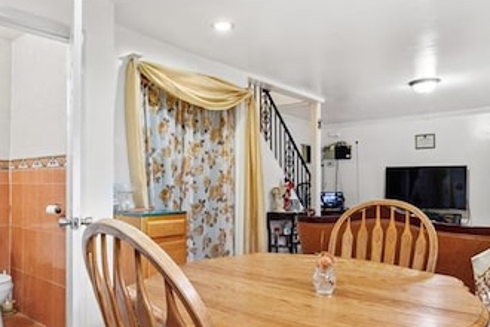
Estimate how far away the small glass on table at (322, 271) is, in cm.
129.9
